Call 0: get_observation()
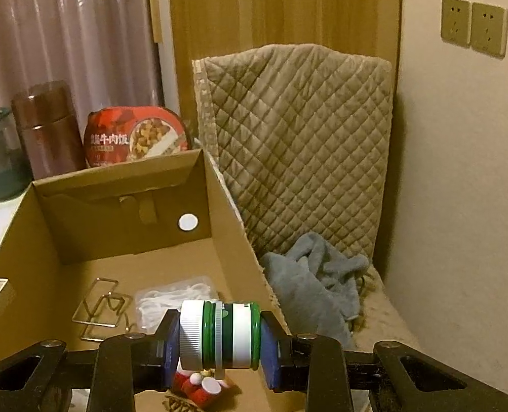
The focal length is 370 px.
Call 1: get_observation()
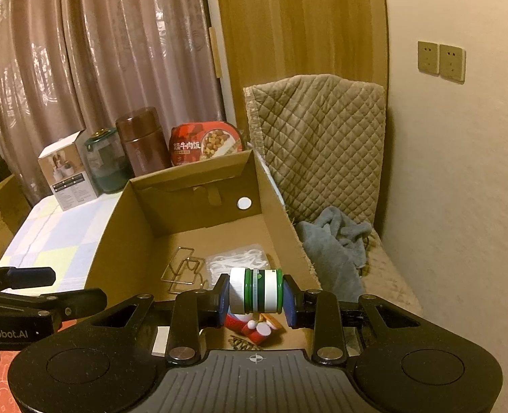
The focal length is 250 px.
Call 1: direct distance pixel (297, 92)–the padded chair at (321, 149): 175 millimetres.
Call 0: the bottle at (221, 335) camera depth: 120 millimetres.
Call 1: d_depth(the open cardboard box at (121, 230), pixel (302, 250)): 107 millimetres.
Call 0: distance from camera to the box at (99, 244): 450 millimetres.
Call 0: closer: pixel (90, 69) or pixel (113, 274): Pixel (113, 274).
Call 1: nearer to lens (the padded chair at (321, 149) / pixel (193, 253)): Pixel (193, 253).
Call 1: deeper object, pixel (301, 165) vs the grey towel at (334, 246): Pixel (301, 165).
